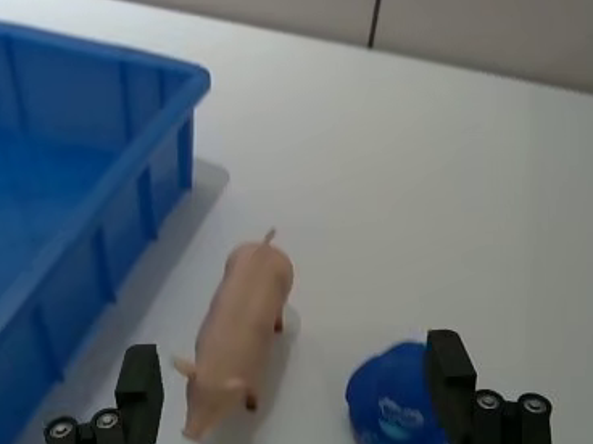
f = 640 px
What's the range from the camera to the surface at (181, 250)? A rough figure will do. It's about 34 centimetres away.
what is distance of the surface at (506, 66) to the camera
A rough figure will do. Somewhere near 53 centimetres.
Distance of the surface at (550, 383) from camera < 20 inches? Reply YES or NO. YES
